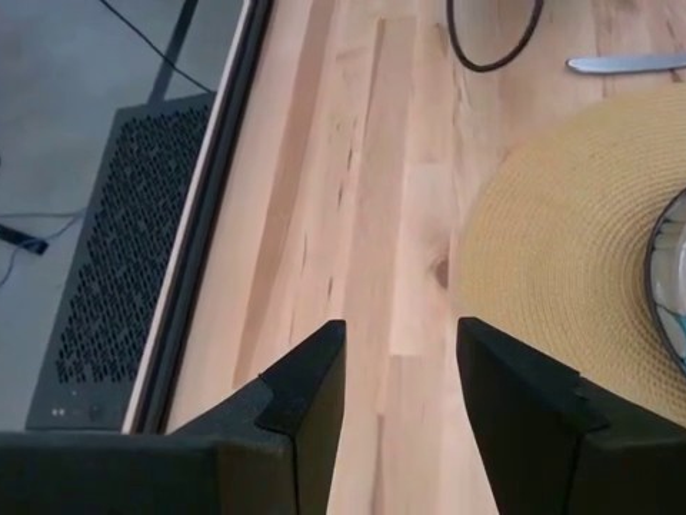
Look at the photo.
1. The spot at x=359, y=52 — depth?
20.1 inches
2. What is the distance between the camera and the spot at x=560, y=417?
2.4 inches
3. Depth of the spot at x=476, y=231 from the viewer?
15.2 inches
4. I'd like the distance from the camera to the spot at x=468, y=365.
3.8 inches
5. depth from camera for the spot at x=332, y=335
3.7 inches
